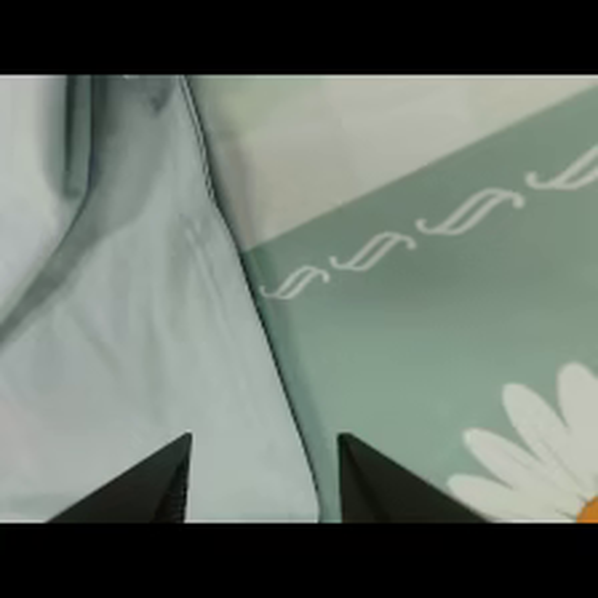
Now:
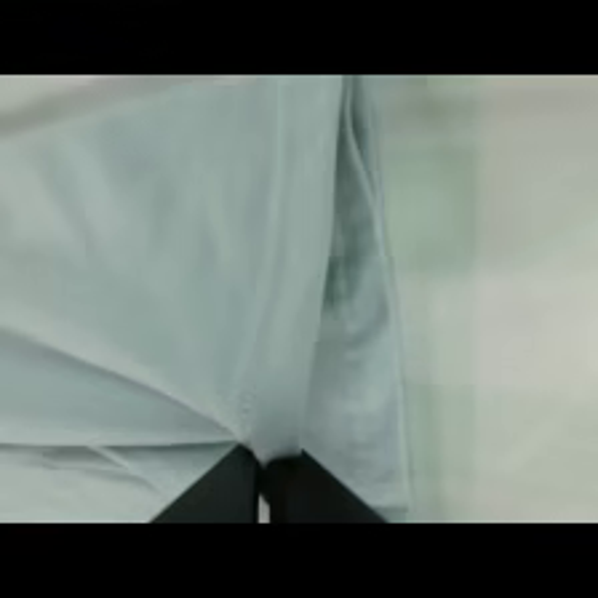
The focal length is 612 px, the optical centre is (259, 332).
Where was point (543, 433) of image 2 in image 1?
out of view
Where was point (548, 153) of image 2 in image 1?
out of view
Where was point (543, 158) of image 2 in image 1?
out of view
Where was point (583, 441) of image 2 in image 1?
out of view
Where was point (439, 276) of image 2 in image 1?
out of view
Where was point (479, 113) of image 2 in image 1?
out of view
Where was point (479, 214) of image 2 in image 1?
out of view
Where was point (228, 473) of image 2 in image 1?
on the gripper
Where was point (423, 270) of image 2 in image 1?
out of view
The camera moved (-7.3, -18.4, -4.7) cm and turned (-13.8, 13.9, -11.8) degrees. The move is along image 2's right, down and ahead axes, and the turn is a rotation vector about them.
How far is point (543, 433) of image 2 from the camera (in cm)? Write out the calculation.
In image 1: out of view, so can't triangulate
Depth ≈ 20.5 cm
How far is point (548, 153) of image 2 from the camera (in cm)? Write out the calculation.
In image 1: out of view, so can't triangulate
Depth ≈ 17.3 cm
